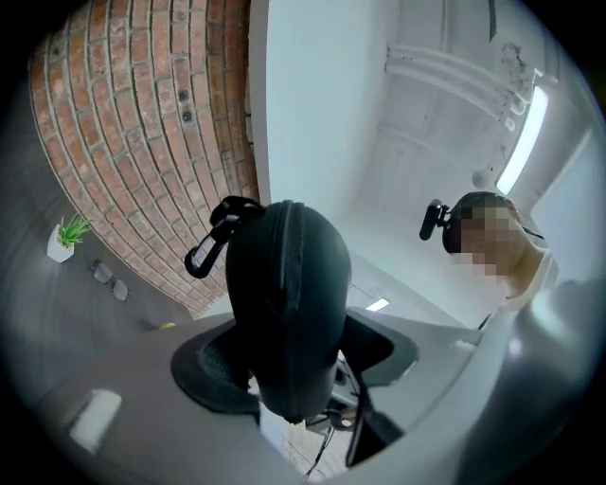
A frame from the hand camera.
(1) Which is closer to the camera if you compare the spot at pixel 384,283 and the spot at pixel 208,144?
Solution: The spot at pixel 208,144.
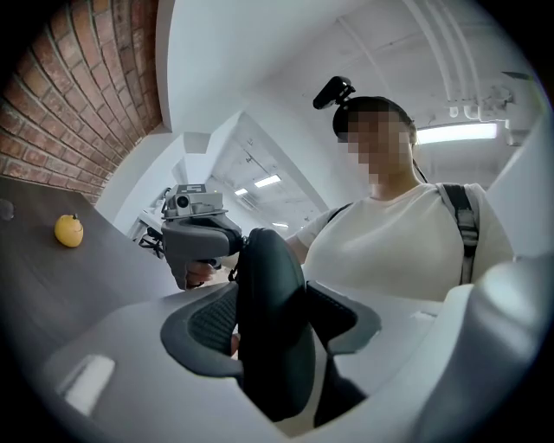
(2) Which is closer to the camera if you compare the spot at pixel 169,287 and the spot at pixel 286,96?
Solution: The spot at pixel 169,287.
